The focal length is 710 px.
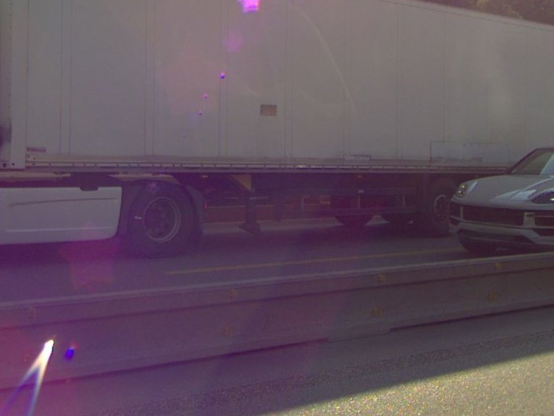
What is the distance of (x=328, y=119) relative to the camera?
11.4 metres

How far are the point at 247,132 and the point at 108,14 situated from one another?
2696mm

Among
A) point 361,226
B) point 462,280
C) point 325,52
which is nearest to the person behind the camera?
point 462,280

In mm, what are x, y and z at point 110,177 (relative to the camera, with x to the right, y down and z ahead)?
(-2310, -387, 9672)

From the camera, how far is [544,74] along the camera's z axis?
590 inches

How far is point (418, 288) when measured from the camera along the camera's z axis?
6.56 m

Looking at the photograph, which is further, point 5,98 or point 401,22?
point 401,22

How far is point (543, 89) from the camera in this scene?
15.0m

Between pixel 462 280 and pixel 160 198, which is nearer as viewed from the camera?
pixel 462 280

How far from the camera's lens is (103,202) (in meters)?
9.04

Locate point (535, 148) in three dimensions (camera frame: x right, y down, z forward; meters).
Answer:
(4.10, -0.94, 12.18)

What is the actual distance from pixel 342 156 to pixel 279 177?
3.47ft

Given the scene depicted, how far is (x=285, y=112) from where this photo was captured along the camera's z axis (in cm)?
1081

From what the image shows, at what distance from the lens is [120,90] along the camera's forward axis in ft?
29.7

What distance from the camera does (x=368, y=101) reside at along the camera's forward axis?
39.2 feet

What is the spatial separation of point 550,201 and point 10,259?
276 inches

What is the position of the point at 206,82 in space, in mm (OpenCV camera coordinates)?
(-993, -1681, 9881)

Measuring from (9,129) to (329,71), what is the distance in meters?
5.28

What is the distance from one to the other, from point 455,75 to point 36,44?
792 cm

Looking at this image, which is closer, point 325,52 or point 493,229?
point 493,229

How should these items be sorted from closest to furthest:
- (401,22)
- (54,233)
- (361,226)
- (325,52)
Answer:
(54,233) → (325,52) → (401,22) → (361,226)

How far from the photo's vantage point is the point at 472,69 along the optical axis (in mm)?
13581

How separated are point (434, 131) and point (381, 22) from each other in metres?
2.17
